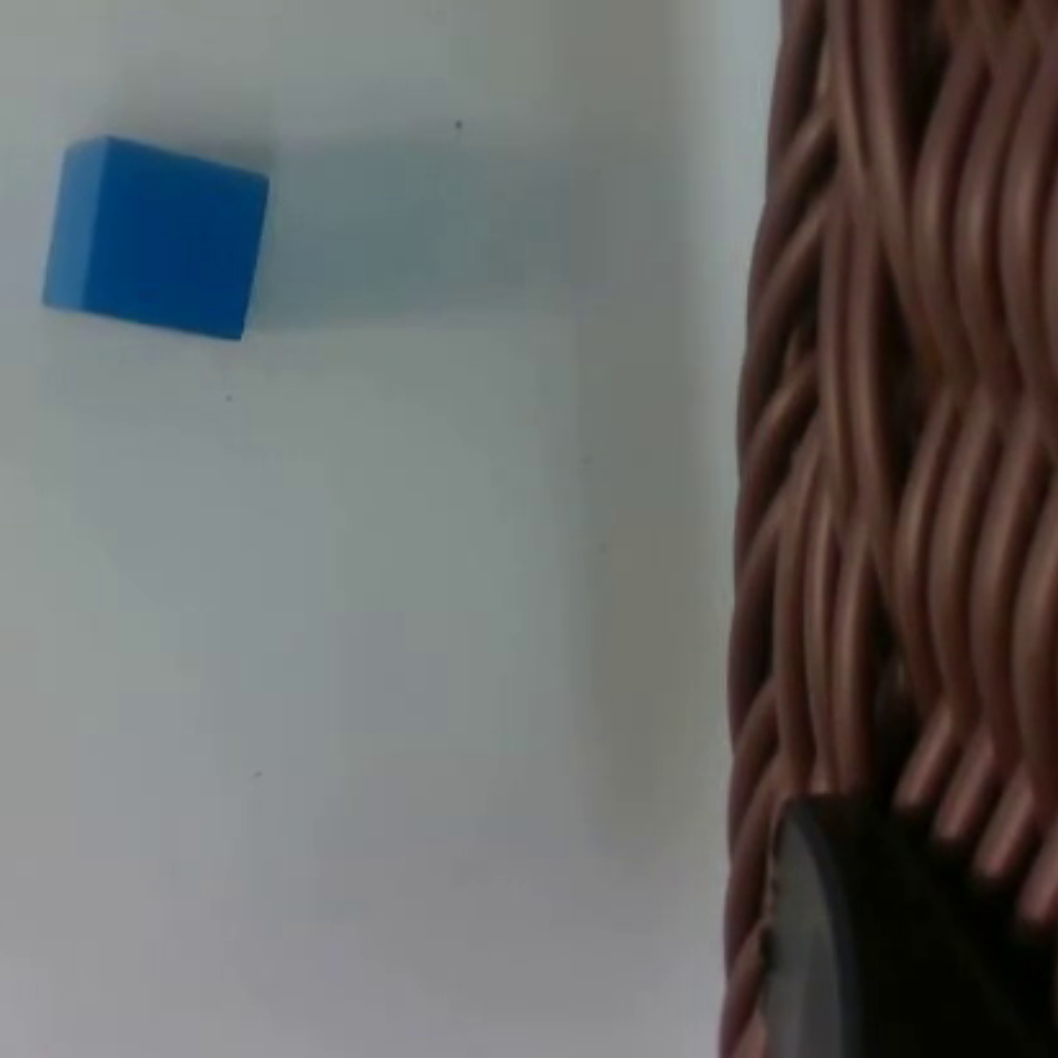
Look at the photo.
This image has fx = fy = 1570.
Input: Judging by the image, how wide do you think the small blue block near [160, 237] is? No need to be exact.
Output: about 4 cm
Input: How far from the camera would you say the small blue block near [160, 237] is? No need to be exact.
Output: about 26 cm
